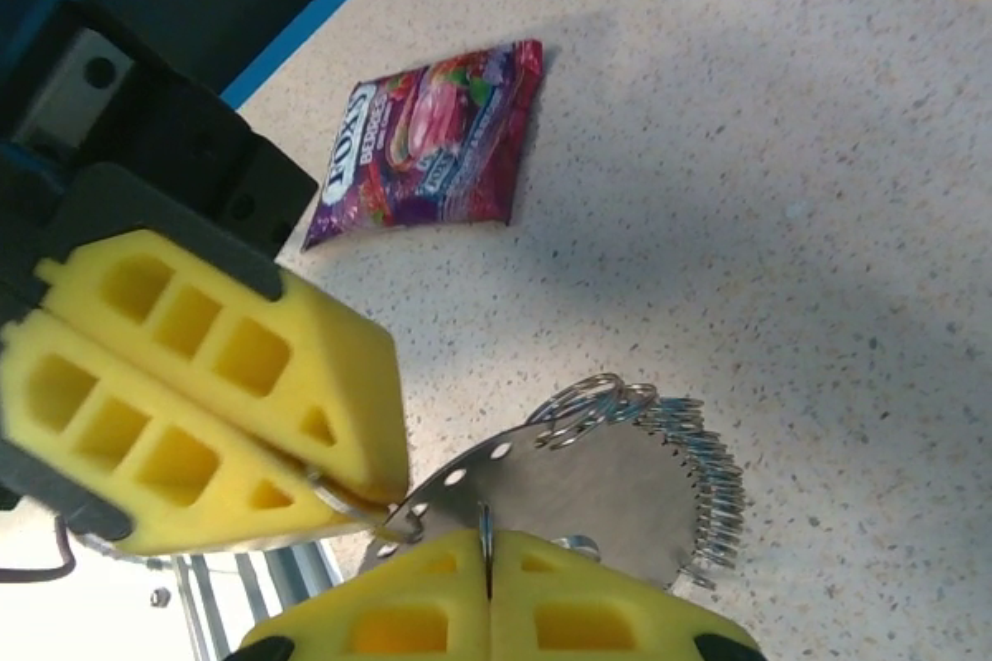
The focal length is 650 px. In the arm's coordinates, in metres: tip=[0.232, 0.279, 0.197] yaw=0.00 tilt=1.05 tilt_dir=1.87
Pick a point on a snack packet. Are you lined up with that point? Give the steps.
Snack packet: pixel (430, 146)
Where the gripper would land, going straight down: (721, 641)
Error right in the image ≈ -0.115 m
Error up in the image ≈ 0.272 m
Image right, in the arm's axes = (cos(yaw), sin(yaw)) = (cos(0.00), sin(0.00)) = (1.000, 0.000)
Image up, in the arm's axes = (-sin(yaw), cos(yaw)) = (0.000, 1.000)
Move = error right · image right + error up · image up = -0.115 · (1.000, 0.000) + 0.272 · (0.000, 1.000) = (-0.115, 0.272) m
Goal = tip + move = (0.232, 0.279) + (-0.115, 0.272) = (0.117, 0.551) m
Length of the move = √((-0.115)² + 0.272²) = 0.295 m
Lined up (within 0.02 m)? 0.295 ≥ 0.02, so no
